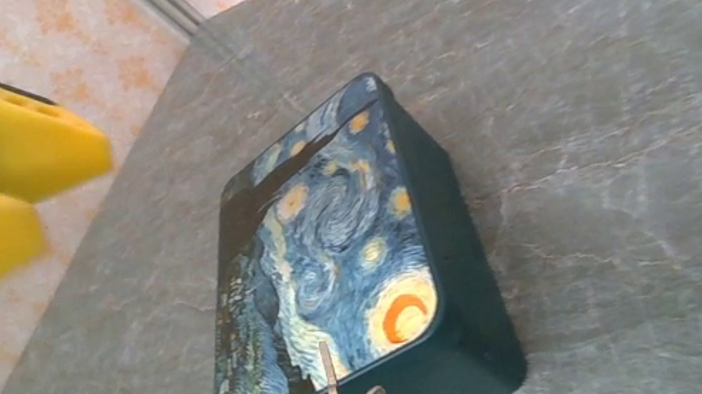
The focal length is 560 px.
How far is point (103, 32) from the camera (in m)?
0.791
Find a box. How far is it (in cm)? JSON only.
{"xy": [322, 246], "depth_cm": 26.3}
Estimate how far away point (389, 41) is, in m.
0.456
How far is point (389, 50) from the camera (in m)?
0.450
